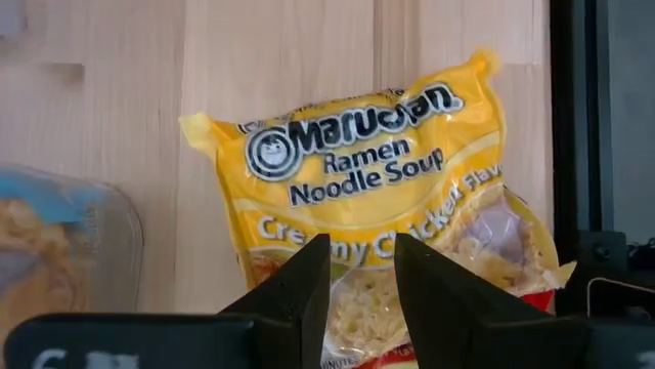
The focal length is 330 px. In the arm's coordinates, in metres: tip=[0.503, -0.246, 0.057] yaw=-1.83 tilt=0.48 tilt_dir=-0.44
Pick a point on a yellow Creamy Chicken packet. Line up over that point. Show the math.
Yellow Creamy Chicken packet: pixel (379, 206)
Where the gripper would land: (351, 243)
Offset right in the picture ≈ 0.011 m
Offset up in the picture ≈ 0.014 m
Picture right, in the arm's axes = (cos(yaw), sin(yaw)) = (cos(-1.83), sin(-1.83)) = (-0.256, -0.967)
Picture up, in the arm's axes = (-sin(yaw), cos(yaw)) = (0.967, -0.256)
Move = offset right × picture right + offset up × picture up = 0.011 × (-0.256, -0.967) + 0.014 × (0.967, -0.256) = (0.011, -0.014) m
Target = tip + move = (0.503, -0.246) + (0.011, -0.014) = (0.514, -0.260) m
Distance to move = √(0.011² + (-0.014)²) = 0.018 m
Lined up to begin with (within 0.02 m)? 0.018 < 0.02, so yes
